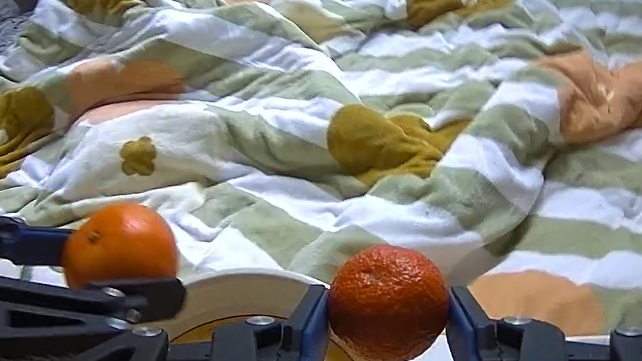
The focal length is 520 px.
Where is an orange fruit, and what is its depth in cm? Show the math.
Position in the image: (386, 310)
Opposite edges: (344, 263), (432, 342)
Span in the image = √((432 − 344)² + (342 − 263)²) = 118 px
Physical span ≈ 3.1 cm
Depth = focal length × physical span / span in the image = 520 × 3.1 / 118 = 13.7 cm
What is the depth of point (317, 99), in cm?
72.9
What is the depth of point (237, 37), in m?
0.854
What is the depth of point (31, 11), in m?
1.235
